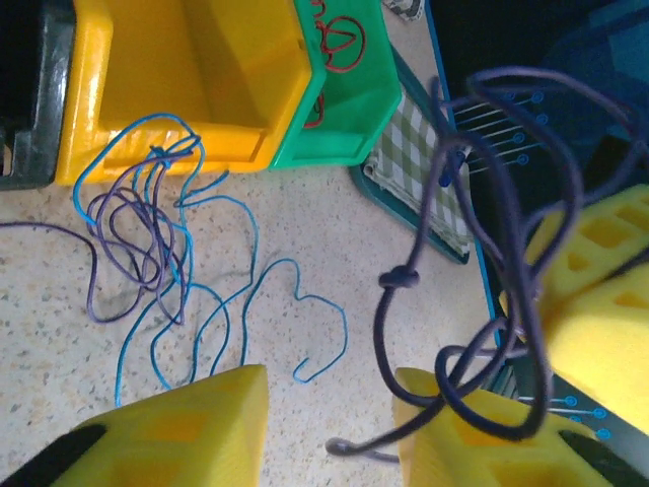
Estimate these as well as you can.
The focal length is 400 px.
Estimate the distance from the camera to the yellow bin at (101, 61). 132 millimeters.
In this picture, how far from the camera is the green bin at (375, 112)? 319 millimeters.
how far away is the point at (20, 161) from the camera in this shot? 136 millimeters.
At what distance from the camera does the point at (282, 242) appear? 294 millimeters.
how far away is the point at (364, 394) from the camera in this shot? 345 millimeters.
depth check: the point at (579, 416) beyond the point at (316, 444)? Yes.
